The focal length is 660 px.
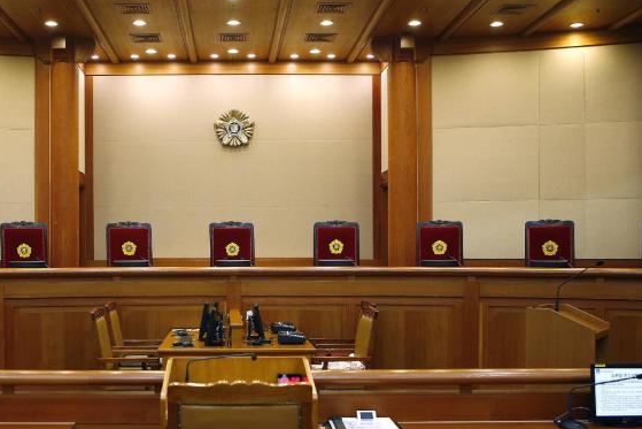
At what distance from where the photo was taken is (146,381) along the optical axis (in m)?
2.82

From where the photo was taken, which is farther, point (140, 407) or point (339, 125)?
point (339, 125)

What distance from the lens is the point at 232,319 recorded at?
5.26 meters

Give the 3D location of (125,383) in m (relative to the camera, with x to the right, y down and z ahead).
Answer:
(-0.87, 0.75, 2.83)

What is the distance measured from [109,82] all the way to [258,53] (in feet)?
7.21

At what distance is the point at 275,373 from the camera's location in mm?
2764

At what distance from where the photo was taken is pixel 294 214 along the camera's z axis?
966 cm

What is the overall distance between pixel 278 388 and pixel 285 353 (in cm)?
248

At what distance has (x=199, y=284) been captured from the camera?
5779 millimetres

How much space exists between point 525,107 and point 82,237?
609cm

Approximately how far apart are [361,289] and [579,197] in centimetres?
403

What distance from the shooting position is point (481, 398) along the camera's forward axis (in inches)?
120

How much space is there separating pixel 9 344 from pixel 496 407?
4.13 metres

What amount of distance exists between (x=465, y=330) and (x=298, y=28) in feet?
14.0

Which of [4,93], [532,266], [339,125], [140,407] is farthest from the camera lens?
[339,125]

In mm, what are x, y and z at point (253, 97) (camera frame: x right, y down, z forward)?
(-997, -1682, 9683)

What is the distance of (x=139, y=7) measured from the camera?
286 inches

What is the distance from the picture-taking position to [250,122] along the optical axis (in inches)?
380

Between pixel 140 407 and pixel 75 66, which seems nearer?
pixel 140 407

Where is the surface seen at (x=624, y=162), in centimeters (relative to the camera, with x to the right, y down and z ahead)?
(362, -60, 868)

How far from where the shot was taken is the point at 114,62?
30.6 feet

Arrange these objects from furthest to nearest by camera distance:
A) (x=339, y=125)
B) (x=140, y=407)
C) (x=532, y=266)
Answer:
(x=339, y=125), (x=532, y=266), (x=140, y=407)

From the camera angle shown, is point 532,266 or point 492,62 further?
point 492,62
